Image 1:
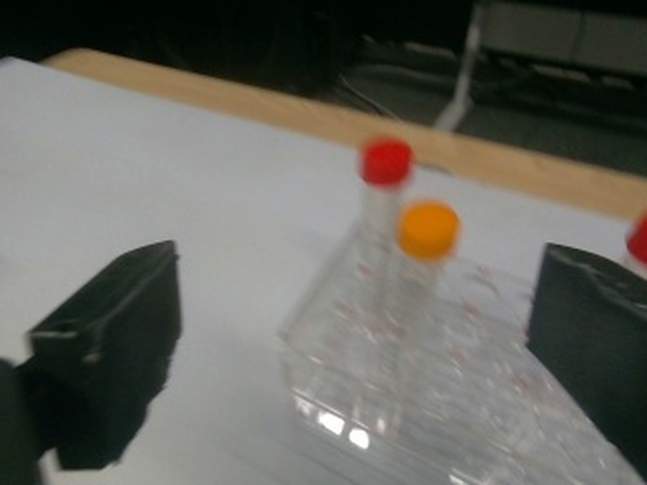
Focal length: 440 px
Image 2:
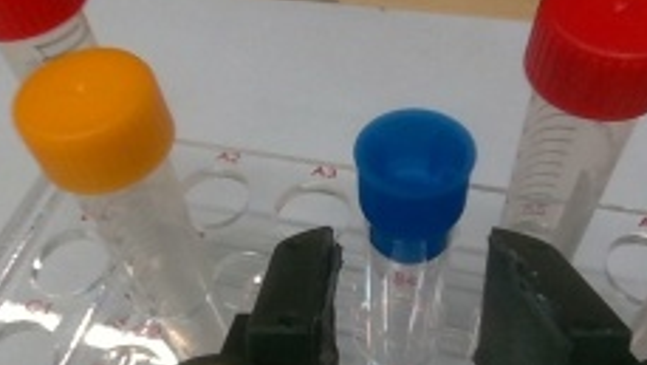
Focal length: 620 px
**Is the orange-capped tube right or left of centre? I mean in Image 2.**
left

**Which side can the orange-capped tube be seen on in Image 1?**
right

